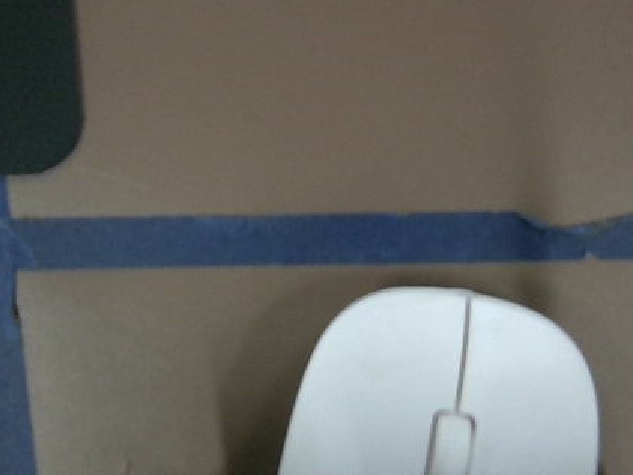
| the surface at column 363, row 181 camera distance | 5.3 in |
| the surface at column 241, row 202 depth | 5.3 in |
| the surface at column 614, row 160 z distance from camera | 5.2 in |
| the surface at column 602, row 462 z distance from camera | 5.5 in |
| the surface at column 277, row 238 z distance from camera | 5.3 in |
| 3D distance between the surface at column 602, row 462 and the surface at column 241, row 202 | 3.6 in |
